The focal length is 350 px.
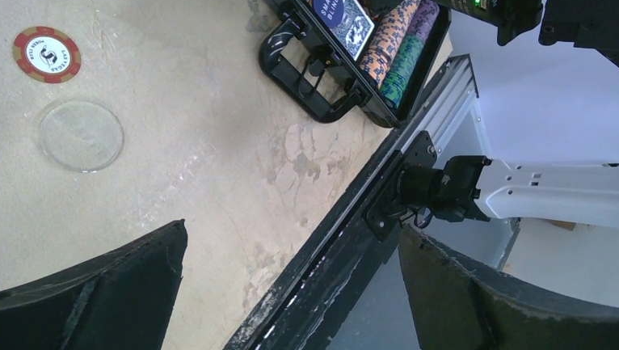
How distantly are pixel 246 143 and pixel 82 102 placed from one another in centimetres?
15.4

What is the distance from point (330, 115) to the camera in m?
0.428

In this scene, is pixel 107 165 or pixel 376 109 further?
pixel 376 109

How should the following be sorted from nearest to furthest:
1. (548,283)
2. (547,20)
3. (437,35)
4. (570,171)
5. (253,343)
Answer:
(547,20) → (570,171) → (253,343) → (437,35) → (548,283)

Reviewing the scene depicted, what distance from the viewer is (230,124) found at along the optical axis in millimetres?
363

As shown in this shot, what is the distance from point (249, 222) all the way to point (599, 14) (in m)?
0.337

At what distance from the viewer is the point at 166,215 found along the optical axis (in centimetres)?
33.0

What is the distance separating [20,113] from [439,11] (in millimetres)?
523

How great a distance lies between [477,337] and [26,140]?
310 mm

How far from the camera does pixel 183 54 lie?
0.321 meters

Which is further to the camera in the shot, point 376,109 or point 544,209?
point 376,109

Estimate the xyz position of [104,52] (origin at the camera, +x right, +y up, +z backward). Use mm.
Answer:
(-167, 100, -280)

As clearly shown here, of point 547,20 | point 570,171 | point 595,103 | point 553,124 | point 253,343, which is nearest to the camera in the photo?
point 547,20

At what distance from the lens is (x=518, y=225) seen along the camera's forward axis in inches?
39.03

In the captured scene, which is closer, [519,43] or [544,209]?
[544,209]

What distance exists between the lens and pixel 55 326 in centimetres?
7.0

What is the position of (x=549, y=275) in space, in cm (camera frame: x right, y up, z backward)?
(172.3, -71.8, -245.9)

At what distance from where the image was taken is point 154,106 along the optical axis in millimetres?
311

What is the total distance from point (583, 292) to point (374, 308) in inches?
99.05

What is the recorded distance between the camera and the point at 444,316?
0.098m

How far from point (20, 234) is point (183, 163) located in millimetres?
134

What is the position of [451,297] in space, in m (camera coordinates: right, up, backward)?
(0.039, -0.033, -0.094)

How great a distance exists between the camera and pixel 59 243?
0.276 metres
